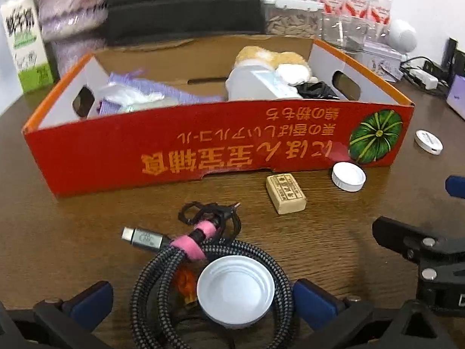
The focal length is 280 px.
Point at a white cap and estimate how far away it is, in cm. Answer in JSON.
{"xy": [427, 140], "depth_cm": 26.0}
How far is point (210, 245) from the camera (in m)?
0.169
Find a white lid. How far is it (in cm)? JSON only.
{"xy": [235, 287], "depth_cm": 14.5}
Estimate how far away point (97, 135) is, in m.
0.186
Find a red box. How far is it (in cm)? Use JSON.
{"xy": [90, 154], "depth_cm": 19.8}
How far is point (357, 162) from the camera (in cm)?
23.1
